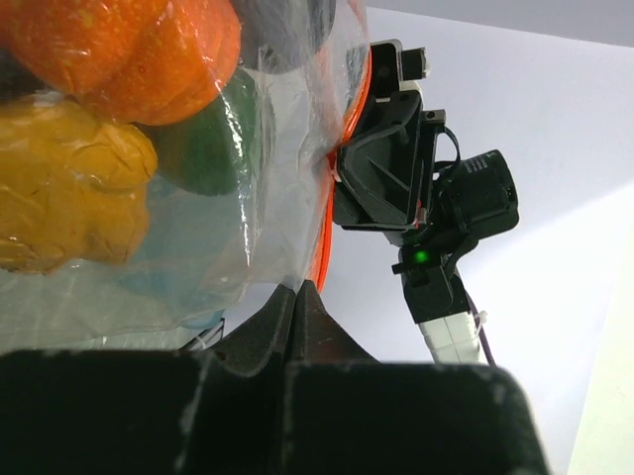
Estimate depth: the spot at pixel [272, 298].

The depth is 0.117 metres.

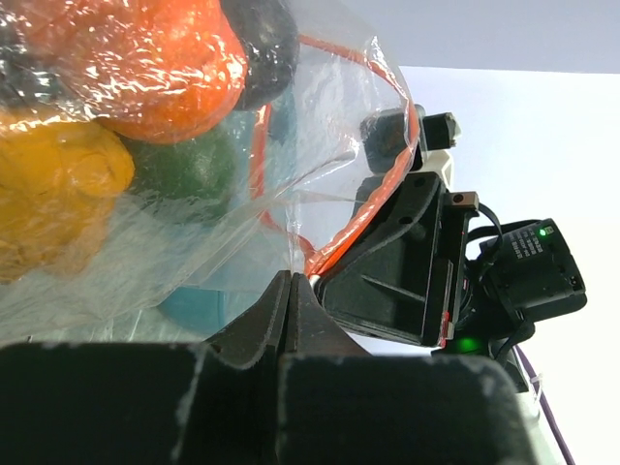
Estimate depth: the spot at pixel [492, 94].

The depth is 0.845 metres.

